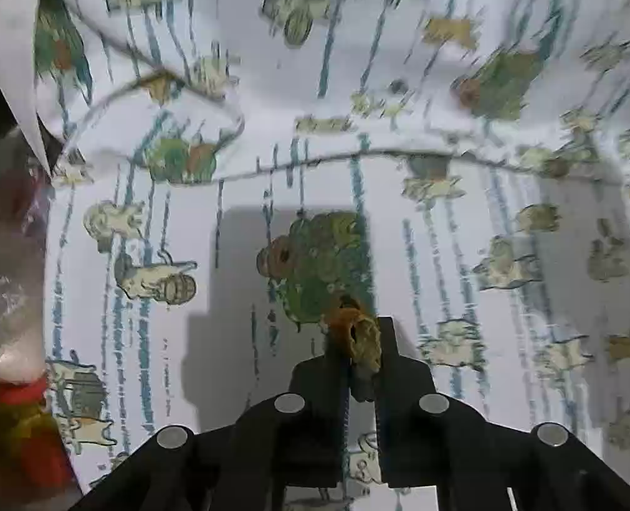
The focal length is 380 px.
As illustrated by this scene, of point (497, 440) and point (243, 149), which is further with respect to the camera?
point (243, 149)

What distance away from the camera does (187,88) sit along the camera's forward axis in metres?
0.230

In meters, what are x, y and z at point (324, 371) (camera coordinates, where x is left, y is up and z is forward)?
(-0.002, -0.031, 0.099)

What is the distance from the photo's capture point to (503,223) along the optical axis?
25.0 cm

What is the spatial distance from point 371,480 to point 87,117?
11.20 inches

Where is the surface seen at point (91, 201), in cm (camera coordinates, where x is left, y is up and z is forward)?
(15.6, 3.4, 23.2)

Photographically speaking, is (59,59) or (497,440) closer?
(497,440)

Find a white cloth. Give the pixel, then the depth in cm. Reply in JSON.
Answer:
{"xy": [422, 28], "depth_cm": 21.2}

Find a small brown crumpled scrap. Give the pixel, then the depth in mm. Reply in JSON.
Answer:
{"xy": [357, 330], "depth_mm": 111}

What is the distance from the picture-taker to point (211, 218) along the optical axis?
24.1 cm

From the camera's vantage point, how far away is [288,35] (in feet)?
0.701

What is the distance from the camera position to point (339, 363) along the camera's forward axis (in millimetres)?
101

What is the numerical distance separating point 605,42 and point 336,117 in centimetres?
20.8

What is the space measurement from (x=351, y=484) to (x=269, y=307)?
4.57 inches

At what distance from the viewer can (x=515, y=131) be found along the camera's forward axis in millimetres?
264

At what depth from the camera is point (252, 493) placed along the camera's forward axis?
56mm

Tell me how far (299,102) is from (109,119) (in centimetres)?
13.4

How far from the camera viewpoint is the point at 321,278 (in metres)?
0.233

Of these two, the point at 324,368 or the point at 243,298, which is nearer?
the point at 324,368
